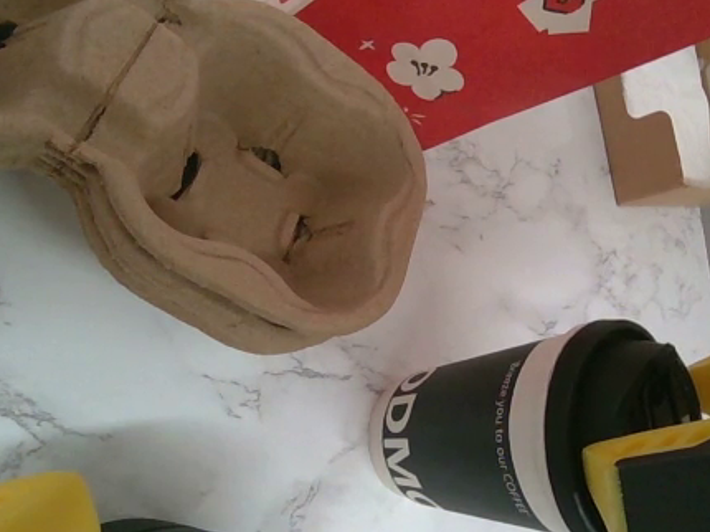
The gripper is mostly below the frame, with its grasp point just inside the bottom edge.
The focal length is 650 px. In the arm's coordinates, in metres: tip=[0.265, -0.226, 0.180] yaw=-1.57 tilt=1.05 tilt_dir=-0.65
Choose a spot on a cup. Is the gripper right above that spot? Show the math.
Cup: at (499, 432)
Spot straight below the gripper: (49, 486)
Gap right in the picture ≈ 0.124 m
Gap up in the picture ≈ 0.021 m
Picture right, in the arm's axes = (cos(yaw), sin(yaw)) = (cos(-1.57), sin(-1.57)) = (0.001, -1.000)
Picture up, in the arm's axes = (-sin(yaw), cos(yaw)) = (1.000, 0.001)
Move = gap right × picture right + gap up × picture up = 0.124 × (0.001, -1.000) + 0.021 × (1.000, 0.001) = (0.021, -0.124) m
New position = tip + move = (0.265, -0.226) + (0.021, -0.124) = (0.286, -0.350) m
Distance to move = √(0.021² + (-0.124)²) = 0.126 m
Lined up (within 0.02 m)? 0.126 ≥ 0.02, so no
